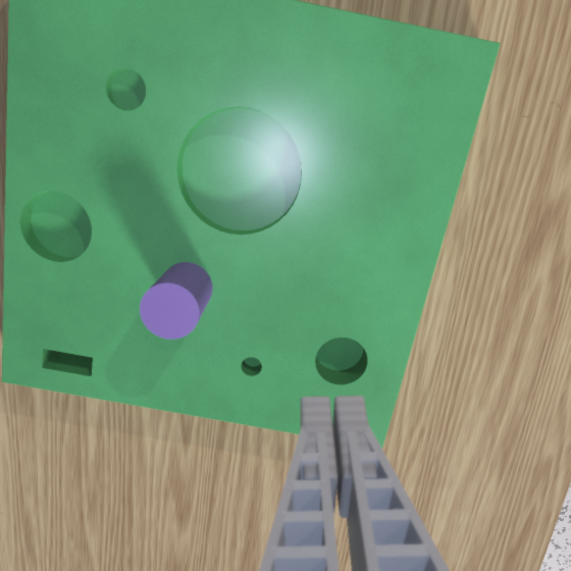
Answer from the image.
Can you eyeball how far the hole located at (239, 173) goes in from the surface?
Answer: ~1.0 centimetres.
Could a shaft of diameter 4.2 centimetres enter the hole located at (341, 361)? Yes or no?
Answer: No.
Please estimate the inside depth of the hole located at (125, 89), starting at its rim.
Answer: ~0.6 centimetres.
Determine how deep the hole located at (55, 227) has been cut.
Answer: ~0.9 centimetres.
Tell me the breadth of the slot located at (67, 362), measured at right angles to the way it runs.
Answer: ~1.0 centimetres.
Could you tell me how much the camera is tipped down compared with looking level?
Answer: ~73 degrees.
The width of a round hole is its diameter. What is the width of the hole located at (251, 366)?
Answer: ~1.0 centimetres.
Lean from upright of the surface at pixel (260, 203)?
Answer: ~90 degrees.
